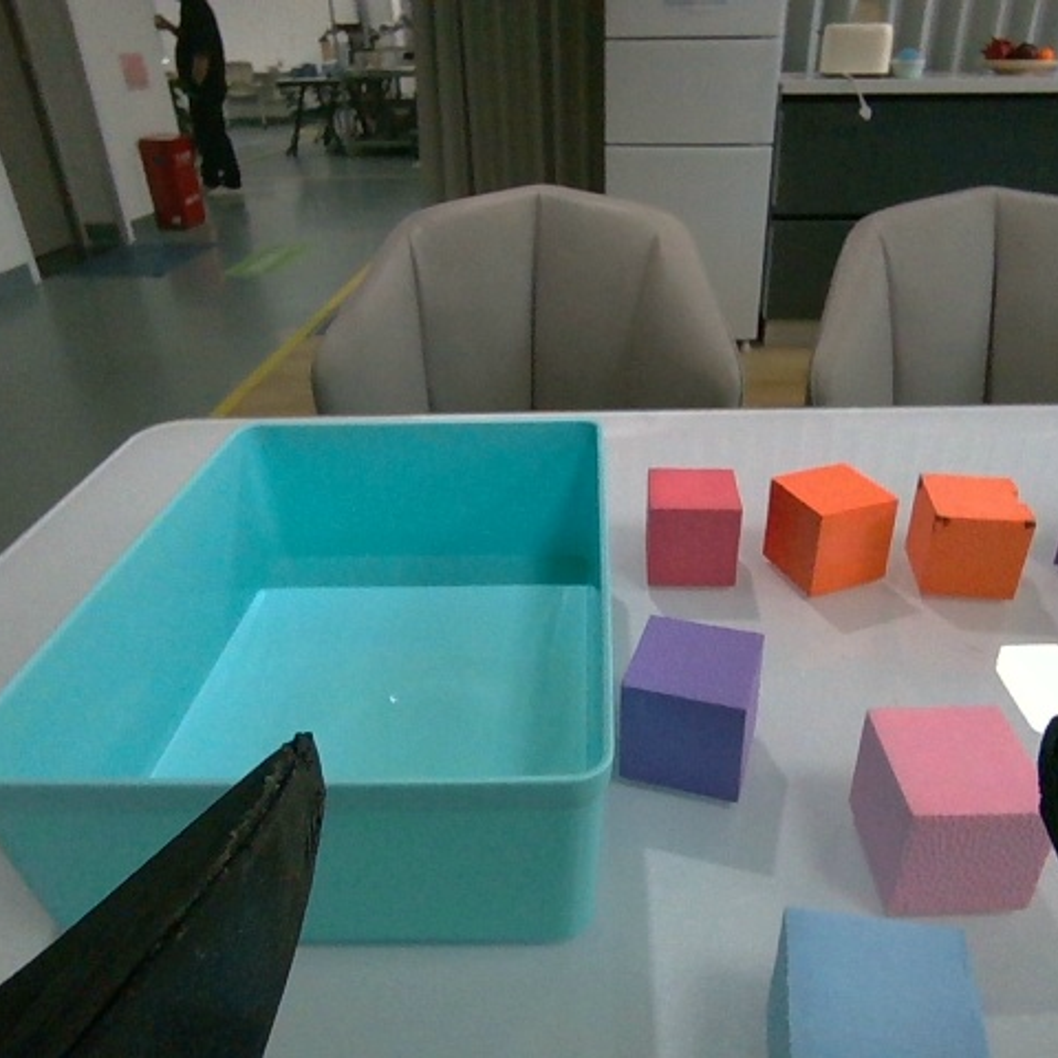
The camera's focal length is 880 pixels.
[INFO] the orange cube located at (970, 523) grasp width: 7.2 cm
